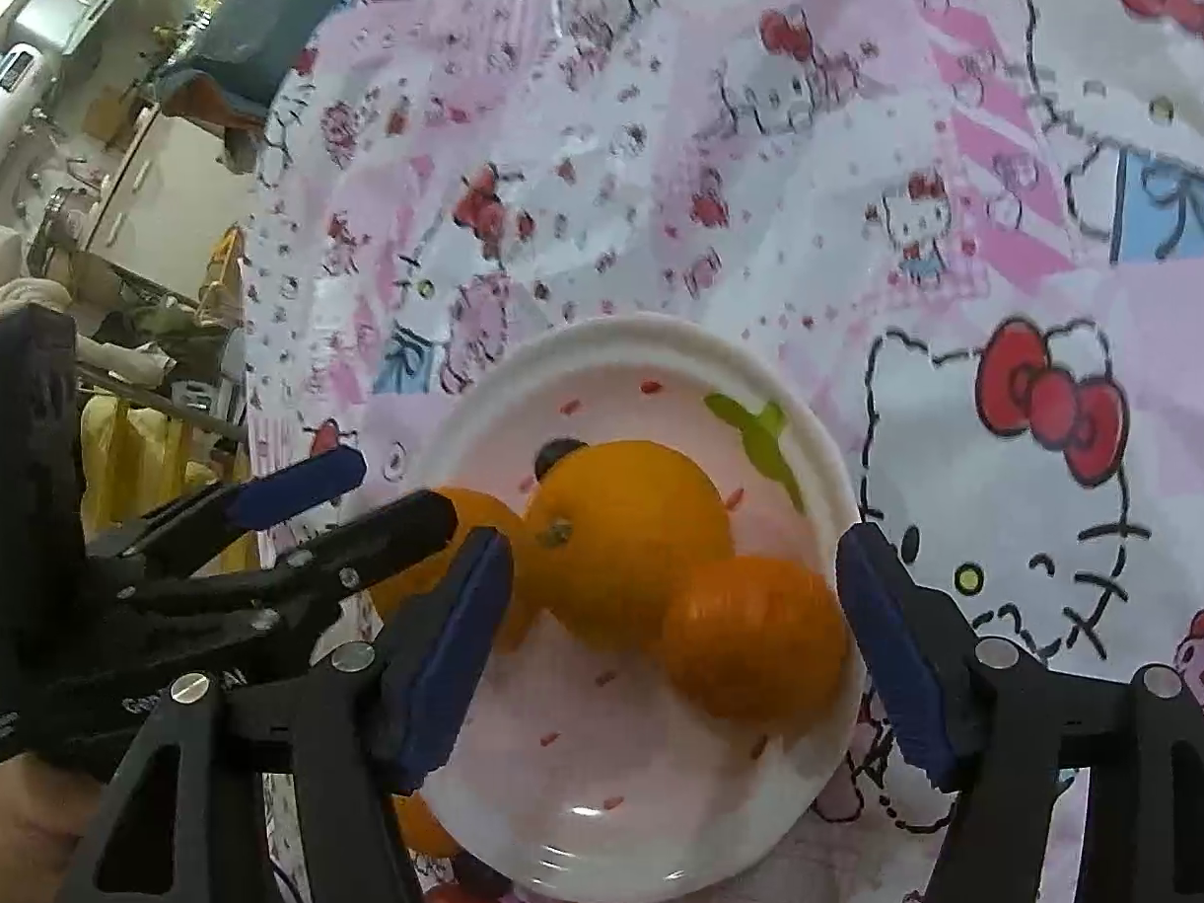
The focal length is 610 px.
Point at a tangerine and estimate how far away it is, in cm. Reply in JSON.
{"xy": [618, 518], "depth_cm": 15.2}
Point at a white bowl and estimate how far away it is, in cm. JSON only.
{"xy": [586, 782], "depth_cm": 17.3}
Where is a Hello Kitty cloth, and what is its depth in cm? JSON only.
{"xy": [1040, 86], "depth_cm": 15.6}
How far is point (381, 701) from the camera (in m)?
0.07
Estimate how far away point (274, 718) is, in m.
0.06
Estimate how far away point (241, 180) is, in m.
1.96
